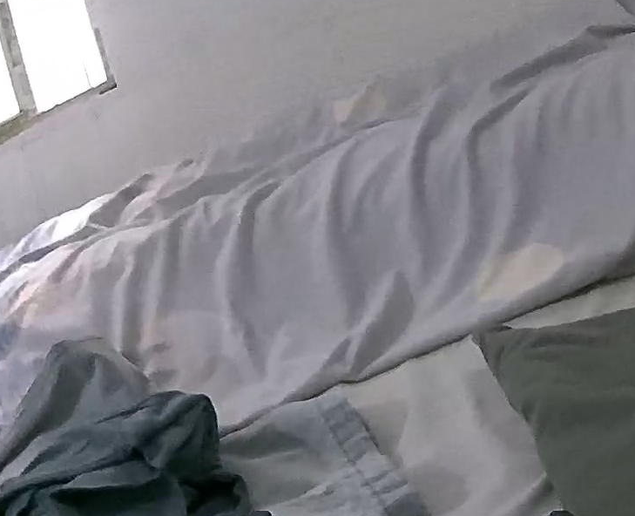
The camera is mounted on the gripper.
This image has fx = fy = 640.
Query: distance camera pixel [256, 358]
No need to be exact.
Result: 690 mm
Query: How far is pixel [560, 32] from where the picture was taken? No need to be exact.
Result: 965 mm
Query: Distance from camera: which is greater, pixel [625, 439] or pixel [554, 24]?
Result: Pixel [554, 24]
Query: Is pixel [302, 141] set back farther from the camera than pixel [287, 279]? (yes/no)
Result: Yes
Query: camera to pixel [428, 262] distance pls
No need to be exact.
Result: 727 mm
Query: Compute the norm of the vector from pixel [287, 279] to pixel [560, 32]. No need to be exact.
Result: 609 mm
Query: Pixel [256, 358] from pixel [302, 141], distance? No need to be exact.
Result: 500 mm
